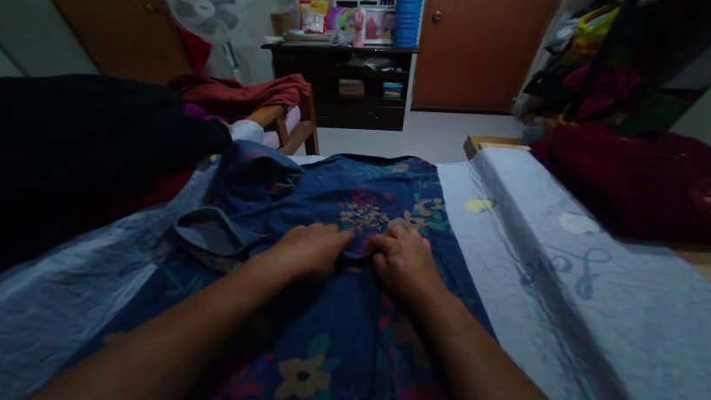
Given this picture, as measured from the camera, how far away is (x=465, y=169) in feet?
2.042

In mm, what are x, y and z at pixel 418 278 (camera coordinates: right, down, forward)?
(72, 115, 338)

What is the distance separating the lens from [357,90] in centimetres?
167.5

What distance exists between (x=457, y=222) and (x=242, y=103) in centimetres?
64.4

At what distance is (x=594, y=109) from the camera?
1.041m

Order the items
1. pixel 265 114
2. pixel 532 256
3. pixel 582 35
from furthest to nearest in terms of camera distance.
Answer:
pixel 582 35
pixel 265 114
pixel 532 256

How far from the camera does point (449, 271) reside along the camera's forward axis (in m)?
0.406

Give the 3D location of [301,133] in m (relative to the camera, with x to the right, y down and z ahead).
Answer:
(-0.195, -0.318, 0.945)

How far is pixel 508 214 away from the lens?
1.524 ft

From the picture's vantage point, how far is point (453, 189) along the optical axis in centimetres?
56.8

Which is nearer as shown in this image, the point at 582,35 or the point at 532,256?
the point at 532,256

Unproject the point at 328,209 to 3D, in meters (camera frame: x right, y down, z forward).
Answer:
(-0.046, 0.018, 0.497)

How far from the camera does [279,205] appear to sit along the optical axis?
0.499 metres

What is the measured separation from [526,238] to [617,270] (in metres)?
0.105

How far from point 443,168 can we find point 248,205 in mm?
439

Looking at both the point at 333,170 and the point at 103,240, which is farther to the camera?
the point at 333,170

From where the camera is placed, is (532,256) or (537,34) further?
(537,34)

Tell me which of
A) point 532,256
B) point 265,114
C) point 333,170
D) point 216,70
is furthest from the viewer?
point 216,70

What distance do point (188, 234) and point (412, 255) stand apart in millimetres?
316

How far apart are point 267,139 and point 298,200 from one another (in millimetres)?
333

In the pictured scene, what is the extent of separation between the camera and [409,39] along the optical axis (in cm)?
130.4

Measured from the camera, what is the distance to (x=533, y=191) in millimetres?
482

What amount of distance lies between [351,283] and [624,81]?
4.986ft
